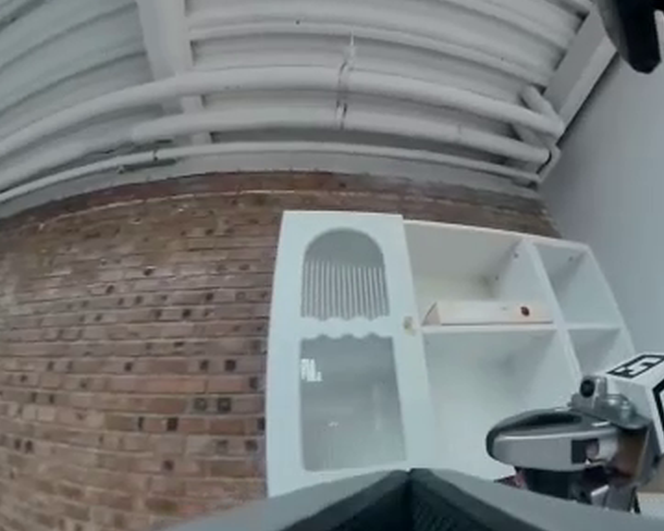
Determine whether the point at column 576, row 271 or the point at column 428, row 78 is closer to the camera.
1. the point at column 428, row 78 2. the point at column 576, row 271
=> 2
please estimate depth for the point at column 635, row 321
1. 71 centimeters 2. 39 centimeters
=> 1
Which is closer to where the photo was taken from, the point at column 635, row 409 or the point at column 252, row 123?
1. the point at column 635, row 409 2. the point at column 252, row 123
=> 1
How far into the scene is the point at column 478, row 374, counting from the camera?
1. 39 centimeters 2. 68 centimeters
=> 2
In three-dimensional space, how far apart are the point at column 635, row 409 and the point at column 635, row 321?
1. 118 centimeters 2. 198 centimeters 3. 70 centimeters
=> 1
